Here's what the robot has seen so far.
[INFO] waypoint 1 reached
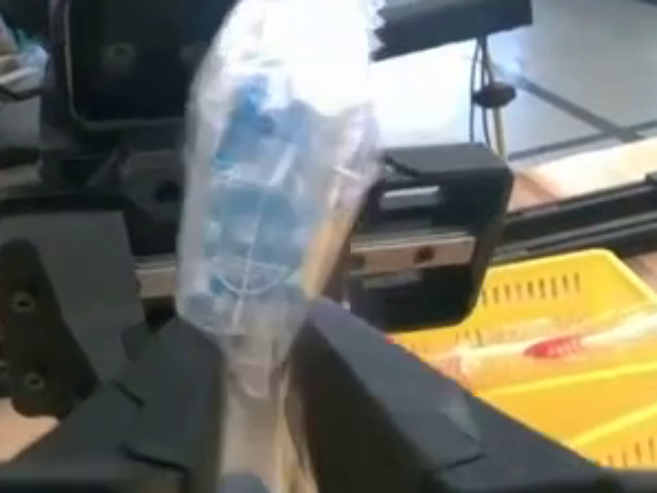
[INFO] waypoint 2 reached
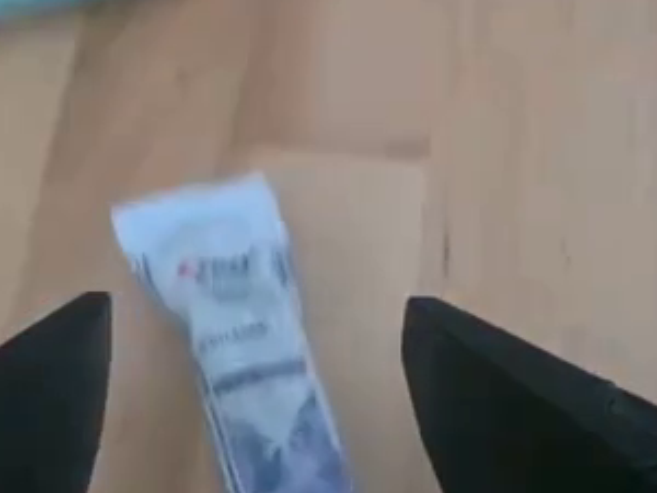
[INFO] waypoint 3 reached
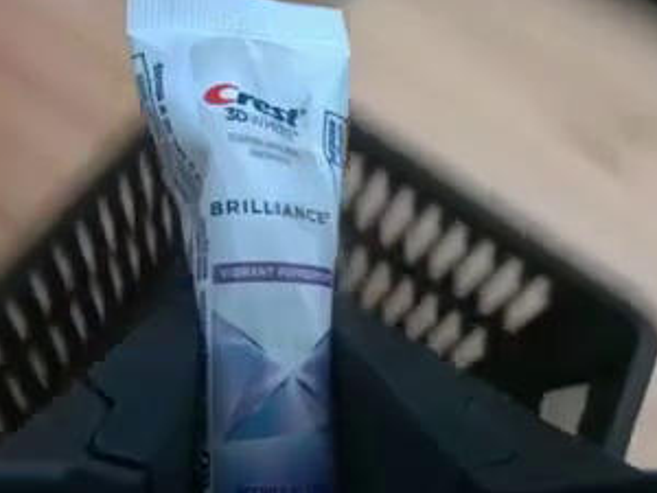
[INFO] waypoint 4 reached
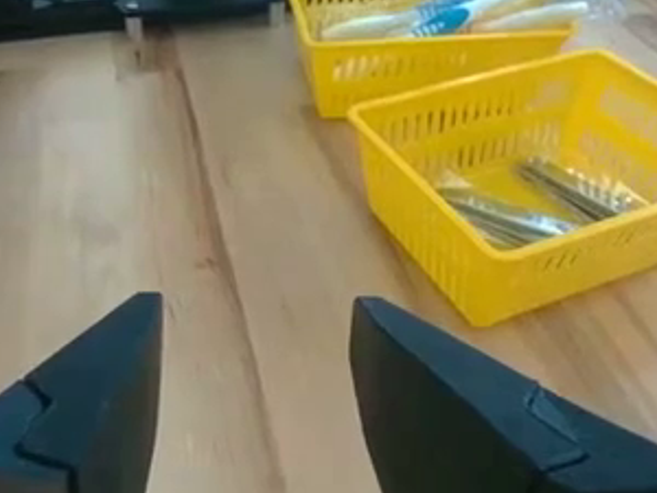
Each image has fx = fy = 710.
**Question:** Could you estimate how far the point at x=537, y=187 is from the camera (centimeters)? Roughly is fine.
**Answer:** 39 cm

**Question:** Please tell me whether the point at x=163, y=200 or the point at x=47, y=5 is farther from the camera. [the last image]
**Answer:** the point at x=47, y=5

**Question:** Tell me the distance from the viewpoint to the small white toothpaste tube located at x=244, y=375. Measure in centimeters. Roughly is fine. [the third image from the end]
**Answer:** 13 cm

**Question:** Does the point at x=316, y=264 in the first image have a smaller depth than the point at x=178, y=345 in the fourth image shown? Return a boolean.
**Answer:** true

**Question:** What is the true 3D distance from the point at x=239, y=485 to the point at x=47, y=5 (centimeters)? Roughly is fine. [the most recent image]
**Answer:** 39 cm

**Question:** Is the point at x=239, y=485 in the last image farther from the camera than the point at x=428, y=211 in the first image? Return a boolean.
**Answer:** true

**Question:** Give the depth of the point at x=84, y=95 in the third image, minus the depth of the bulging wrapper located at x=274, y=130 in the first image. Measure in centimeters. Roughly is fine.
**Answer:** 12 cm

